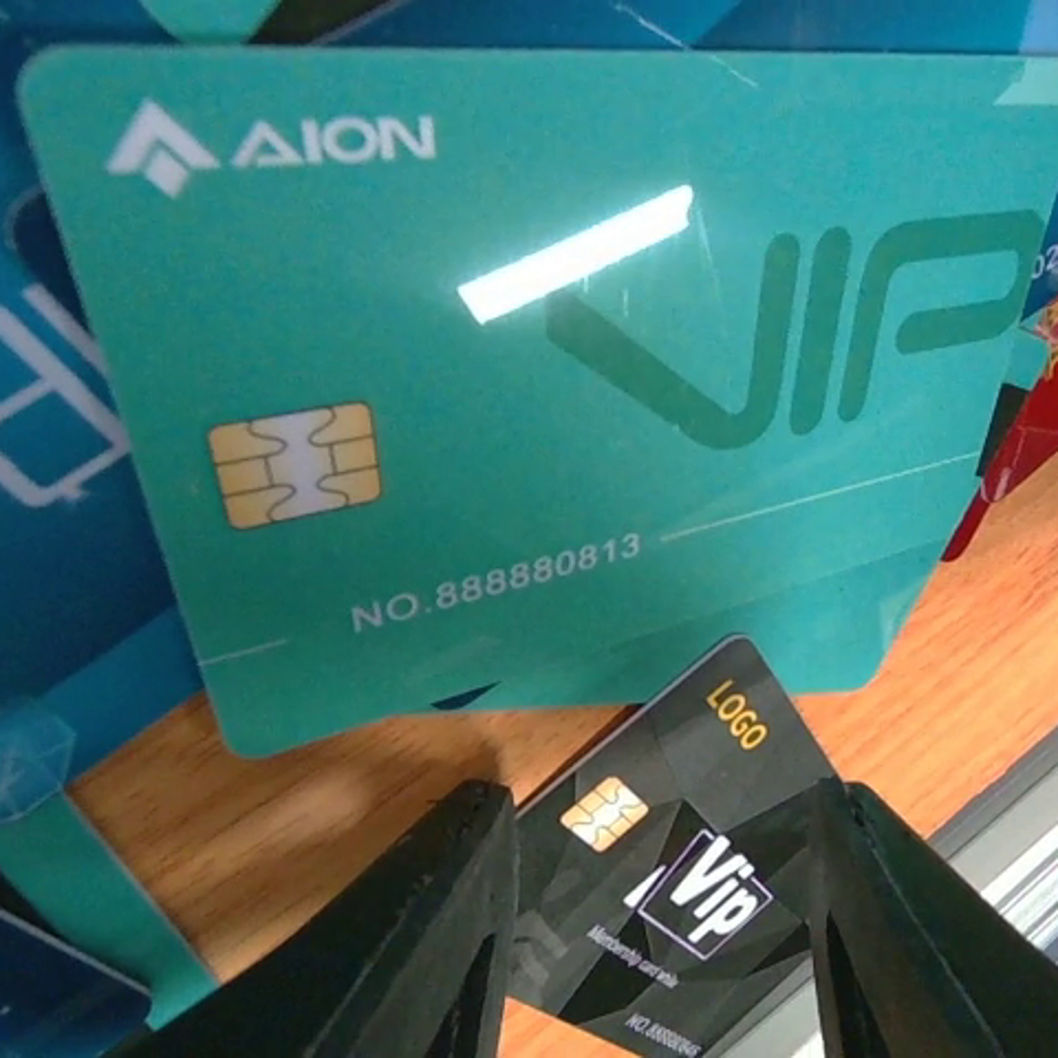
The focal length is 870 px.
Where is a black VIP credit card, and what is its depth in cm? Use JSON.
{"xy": [666, 860], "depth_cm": 11.7}
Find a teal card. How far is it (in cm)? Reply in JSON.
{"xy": [523, 362], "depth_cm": 6.8}
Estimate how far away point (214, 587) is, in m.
0.07
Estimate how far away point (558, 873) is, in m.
0.11
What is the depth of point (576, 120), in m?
0.06
